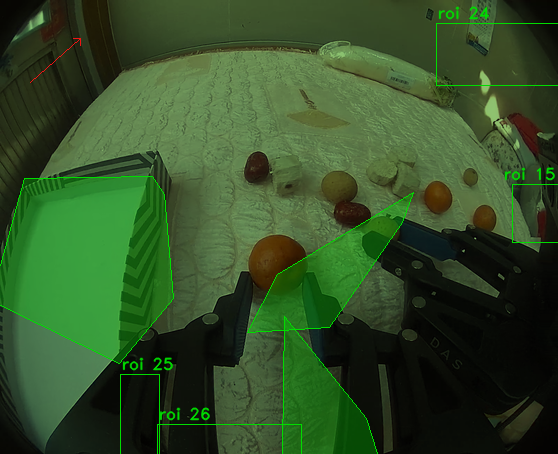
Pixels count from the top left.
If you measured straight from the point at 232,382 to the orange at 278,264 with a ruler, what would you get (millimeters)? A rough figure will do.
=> 77 mm.
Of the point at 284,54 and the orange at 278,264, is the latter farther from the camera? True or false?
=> False.
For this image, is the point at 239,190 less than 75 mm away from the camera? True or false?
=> False.
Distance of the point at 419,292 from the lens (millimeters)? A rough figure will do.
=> 84 mm.
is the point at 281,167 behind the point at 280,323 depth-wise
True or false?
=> True.
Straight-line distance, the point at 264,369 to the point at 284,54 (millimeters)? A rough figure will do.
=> 526 mm.
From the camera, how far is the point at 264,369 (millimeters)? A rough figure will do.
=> 106 mm.
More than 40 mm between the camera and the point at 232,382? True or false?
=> True.
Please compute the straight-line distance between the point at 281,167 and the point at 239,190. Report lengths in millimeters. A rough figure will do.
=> 39 mm.
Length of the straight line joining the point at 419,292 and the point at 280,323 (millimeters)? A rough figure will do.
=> 80 mm.
